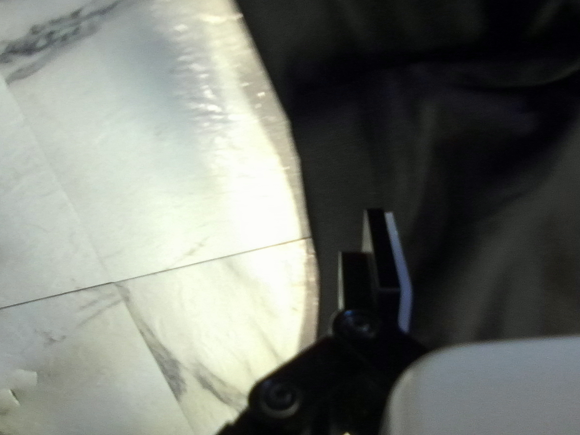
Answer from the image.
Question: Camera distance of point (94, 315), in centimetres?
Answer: 23.4 centimetres

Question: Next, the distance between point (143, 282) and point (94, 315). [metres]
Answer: 0.030 metres

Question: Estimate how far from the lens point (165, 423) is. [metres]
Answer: 0.270 metres

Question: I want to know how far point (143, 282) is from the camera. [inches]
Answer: 8.9 inches

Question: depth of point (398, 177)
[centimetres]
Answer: 20.4 centimetres

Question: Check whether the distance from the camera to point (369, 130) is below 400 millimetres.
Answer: yes

